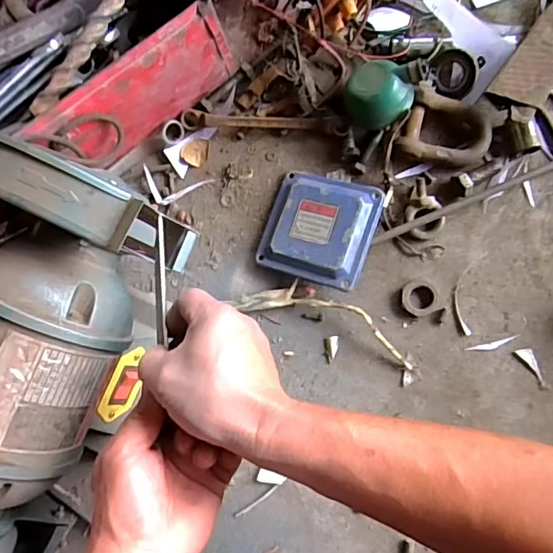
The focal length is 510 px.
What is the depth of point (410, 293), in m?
0.510
